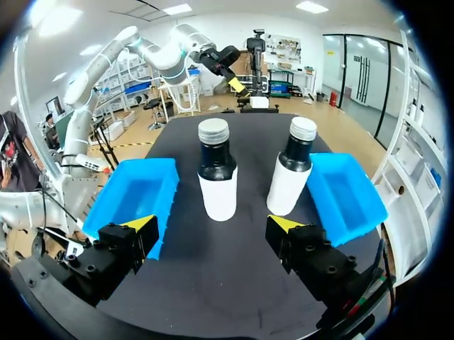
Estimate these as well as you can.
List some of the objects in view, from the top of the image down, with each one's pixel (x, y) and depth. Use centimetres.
cardboard box: [242, 66]; 318.2 cm
red fire extinguisher: [333, 101]; 302.1 cm
black stool: [152, 104]; 224.9 cm
white plastic bin: [131, 117]; 277.0 cm
white plastic bin: [112, 132]; 223.8 cm
black bottle: [294, 164]; 20.8 cm
black bottle: [218, 169]; 20.8 cm
blue plastic tray: [137, 188]; 36.3 cm

